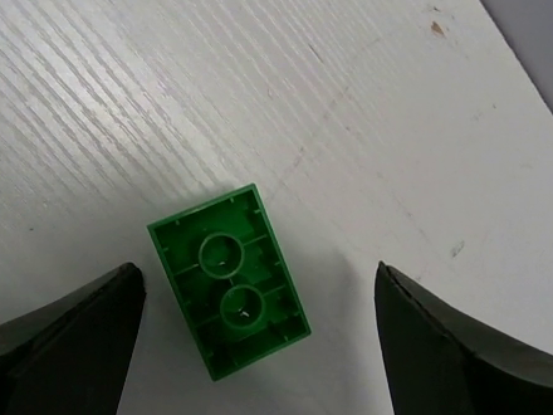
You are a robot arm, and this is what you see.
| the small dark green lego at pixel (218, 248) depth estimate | 141 millimetres. |
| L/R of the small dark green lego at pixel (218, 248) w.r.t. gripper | Left. |
